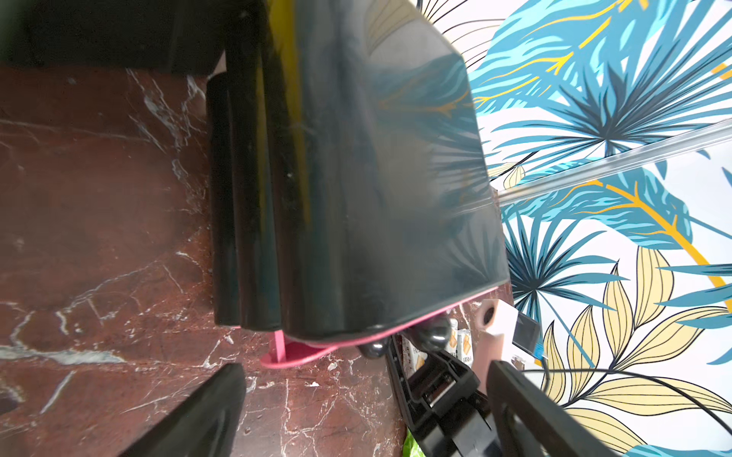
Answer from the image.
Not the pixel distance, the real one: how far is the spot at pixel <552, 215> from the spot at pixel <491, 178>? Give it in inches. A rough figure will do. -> about 8 inches
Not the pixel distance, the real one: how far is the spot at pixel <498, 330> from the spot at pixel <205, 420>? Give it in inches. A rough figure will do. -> about 9 inches
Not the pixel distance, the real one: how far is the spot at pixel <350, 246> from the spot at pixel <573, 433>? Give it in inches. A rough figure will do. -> about 3 inches
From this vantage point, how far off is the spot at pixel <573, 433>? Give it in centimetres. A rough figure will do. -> about 6 centimetres
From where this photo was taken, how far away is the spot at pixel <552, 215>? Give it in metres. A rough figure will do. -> about 0.73 metres
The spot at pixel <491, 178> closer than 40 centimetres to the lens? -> no
